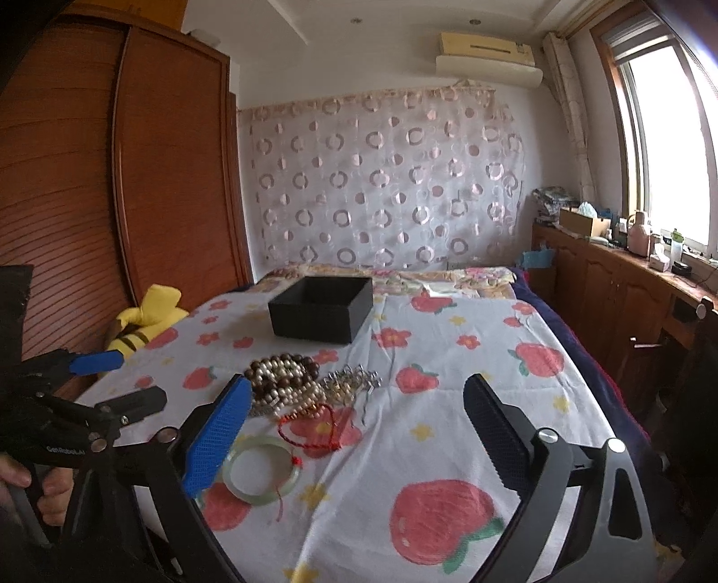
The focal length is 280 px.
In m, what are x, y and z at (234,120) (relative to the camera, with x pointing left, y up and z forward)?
(1.083, 1.585, 1.854)

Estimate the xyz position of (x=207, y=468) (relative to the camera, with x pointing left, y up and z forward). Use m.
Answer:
(0.046, -0.051, 0.065)

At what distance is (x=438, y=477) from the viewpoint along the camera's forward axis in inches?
7.01

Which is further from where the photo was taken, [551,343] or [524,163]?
[524,163]

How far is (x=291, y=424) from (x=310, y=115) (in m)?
2.32

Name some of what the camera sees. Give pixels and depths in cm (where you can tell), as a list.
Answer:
- yellow plush toy (144, 323): 63.4 cm
- pale green jade bangle (263, 470)
- open black box (322, 309): 36.3 cm
- wooden wardrobe (112, 202)
- wooden cabinet (628, 292)

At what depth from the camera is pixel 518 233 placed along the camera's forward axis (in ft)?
6.31

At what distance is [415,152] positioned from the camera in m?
1.86

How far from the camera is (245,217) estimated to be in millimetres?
2280

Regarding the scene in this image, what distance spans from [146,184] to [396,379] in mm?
1086

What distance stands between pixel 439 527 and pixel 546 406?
0.17 m

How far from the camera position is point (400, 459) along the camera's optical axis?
0.20 metres

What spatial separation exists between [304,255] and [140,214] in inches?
64.32

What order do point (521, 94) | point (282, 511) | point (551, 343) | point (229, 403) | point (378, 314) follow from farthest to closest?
point (521, 94) > point (378, 314) > point (551, 343) > point (282, 511) > point (229, 403)

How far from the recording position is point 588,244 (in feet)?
3.81

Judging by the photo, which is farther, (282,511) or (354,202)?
(354,202)

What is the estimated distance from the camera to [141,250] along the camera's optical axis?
30.20 inches

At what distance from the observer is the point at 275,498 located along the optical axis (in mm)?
167
